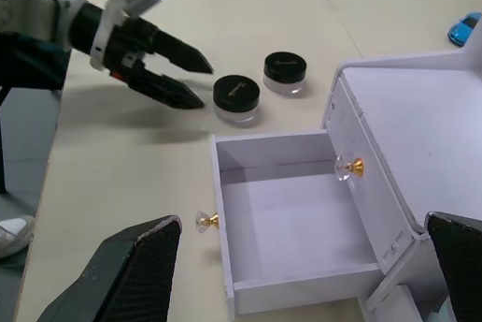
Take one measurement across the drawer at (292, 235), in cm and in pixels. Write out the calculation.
Physical span ≈ 14.3 cm
Endpoints: (276, 135), (304, 303)
Apparent span = √((304 - 276)² + (303 - 135)²) = 170 px
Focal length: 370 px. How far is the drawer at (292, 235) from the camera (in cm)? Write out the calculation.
Depth = focal length × physical span / apparent span = 370 × 14.3 / 170 = 31.1 cm
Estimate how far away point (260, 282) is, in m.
0.241
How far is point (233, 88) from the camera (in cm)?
40.6
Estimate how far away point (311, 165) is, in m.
0.360
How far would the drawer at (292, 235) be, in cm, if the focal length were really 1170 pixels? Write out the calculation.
Depth = focal length × physical span / apparent span = 1170 × 14.3 / 170 = 98.4 cm
